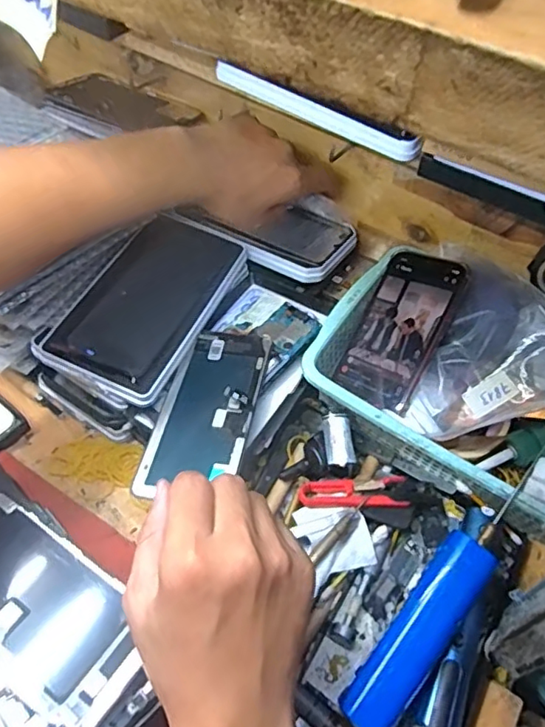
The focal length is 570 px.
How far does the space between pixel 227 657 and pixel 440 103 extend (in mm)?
261

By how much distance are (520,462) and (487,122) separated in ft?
1.327

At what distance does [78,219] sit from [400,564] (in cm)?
33.7

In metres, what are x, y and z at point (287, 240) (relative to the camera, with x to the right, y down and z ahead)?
(0.016, -0.130, 0.593)

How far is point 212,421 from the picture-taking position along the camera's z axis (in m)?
0.434

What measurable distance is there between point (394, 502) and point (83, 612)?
0.227 metres

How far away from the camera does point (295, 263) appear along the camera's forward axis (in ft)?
1.723

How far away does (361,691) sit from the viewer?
0.354 meters

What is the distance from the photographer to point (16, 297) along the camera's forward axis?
45.9 cm

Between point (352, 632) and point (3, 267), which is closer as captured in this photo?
point (3, 267)

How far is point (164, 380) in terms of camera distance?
0.453 m

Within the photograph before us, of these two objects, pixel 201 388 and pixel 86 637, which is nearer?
pixel 86 637

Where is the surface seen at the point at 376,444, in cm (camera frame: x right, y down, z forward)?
(8.6, 6.6, 46.9)

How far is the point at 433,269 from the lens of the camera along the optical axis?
1.551 ft

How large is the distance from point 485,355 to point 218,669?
0.994 ft

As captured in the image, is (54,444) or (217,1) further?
(54,444)

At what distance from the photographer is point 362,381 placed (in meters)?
0.474

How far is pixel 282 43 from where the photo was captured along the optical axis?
0.104 meters

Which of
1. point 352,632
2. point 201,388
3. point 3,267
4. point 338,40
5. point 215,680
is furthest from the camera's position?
point 201,388

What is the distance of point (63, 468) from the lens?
469 mm

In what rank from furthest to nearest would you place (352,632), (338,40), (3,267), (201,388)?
(201,388)
(352,632)
(3,267)
(338,40)

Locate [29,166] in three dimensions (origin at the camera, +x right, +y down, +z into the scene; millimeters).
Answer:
(-147, -119, 345)

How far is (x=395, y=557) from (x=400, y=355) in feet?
0.516
